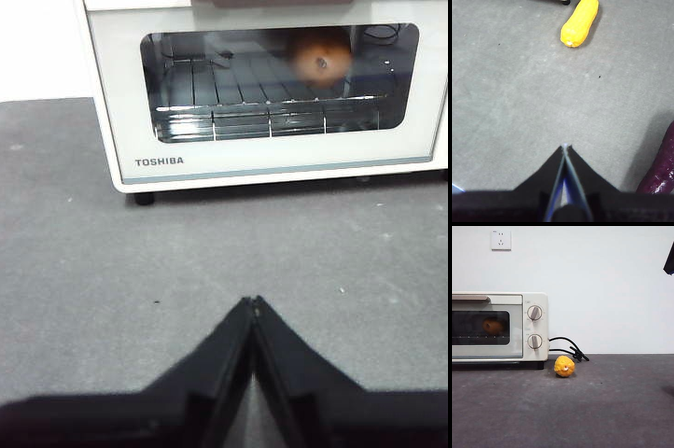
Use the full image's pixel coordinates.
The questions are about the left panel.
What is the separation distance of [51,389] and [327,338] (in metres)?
0.163

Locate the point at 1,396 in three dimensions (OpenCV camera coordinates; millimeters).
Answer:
(-123, 96, 245)

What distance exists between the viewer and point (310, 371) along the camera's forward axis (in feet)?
0.274

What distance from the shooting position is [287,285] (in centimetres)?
30.6

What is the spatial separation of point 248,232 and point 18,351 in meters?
0.190

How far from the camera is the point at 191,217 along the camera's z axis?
393 millimetres

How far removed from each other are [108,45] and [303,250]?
8.50 inches

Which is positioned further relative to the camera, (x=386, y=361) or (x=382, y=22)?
(x=382, y=22)

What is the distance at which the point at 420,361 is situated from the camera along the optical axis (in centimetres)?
24.5

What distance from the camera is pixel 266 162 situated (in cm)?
38.3

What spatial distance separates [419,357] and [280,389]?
0.204 m

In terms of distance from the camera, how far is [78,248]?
0.360 m

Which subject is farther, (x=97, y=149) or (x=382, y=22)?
(x=97, y=149)

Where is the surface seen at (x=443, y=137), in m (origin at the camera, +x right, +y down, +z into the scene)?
(0.201, -0.079, 0.378)

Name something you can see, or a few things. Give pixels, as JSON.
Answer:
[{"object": "wire rack", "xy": [263, 106]}]

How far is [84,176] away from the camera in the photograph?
0.477 m

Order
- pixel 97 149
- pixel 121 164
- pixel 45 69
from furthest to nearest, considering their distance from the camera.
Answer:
pixel 45 69 → pixel 97 149 → pixel 121 164

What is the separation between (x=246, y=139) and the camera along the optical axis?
37.1 cm
